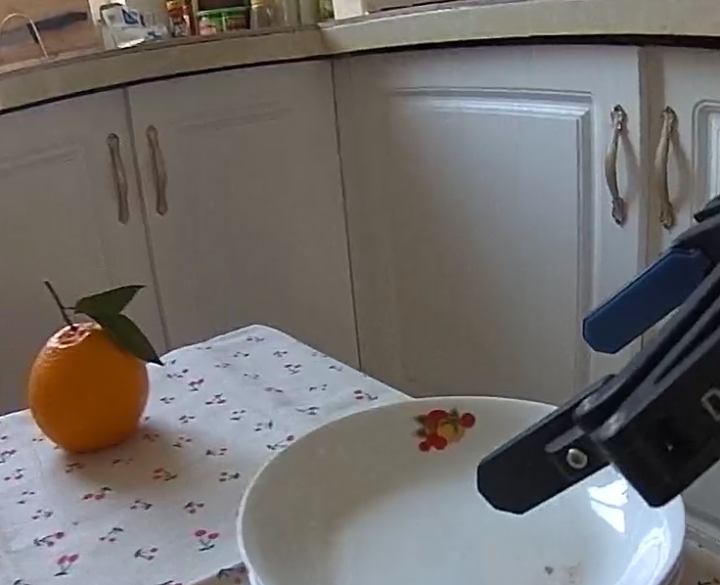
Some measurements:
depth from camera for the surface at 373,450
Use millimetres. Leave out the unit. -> 355
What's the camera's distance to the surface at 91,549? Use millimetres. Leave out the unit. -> 343
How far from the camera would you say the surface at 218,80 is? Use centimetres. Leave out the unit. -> 116.0
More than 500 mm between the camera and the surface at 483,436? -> no
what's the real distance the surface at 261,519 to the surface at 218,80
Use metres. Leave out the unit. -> 0.996
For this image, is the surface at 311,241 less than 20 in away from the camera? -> no
